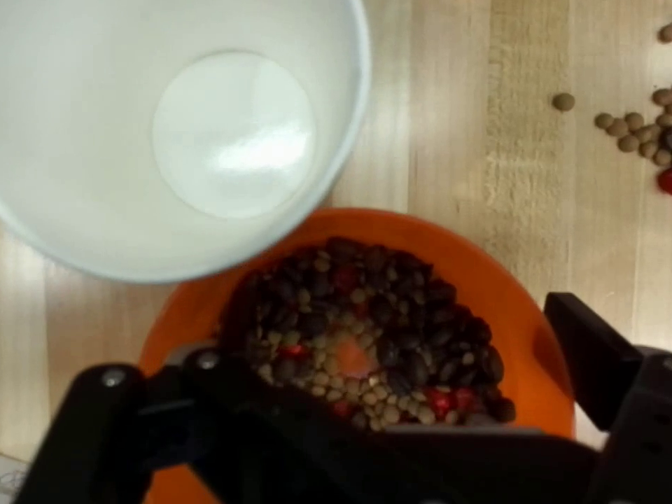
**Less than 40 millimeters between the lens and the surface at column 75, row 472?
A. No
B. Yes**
A. No

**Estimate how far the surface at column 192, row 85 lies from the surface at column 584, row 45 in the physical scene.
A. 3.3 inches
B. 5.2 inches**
B. 5.2 inches

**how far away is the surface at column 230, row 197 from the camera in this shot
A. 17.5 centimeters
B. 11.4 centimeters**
A. 17.5 centimeters

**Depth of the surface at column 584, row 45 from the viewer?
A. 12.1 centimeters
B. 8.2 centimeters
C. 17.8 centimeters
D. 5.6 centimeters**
C. 17.8 centimeters

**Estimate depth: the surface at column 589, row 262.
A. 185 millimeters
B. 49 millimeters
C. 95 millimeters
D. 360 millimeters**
A. 185 millimeters

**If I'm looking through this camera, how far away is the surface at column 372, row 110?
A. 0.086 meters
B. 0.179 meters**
B. 0.179 meters

